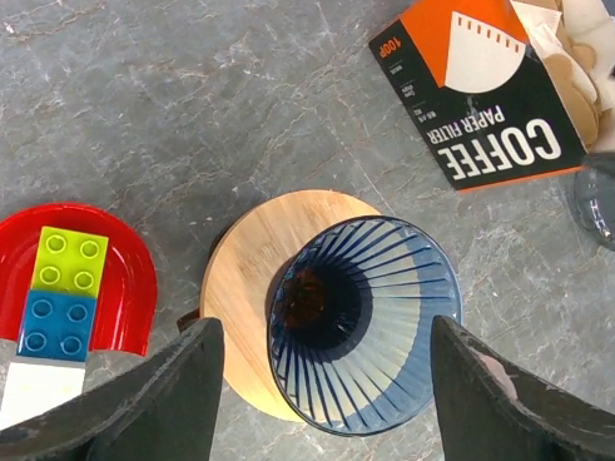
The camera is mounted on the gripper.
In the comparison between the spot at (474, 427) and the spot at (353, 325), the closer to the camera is the spot at (474, 427).
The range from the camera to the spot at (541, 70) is 30 cm.
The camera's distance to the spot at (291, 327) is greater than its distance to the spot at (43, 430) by 20 cm.
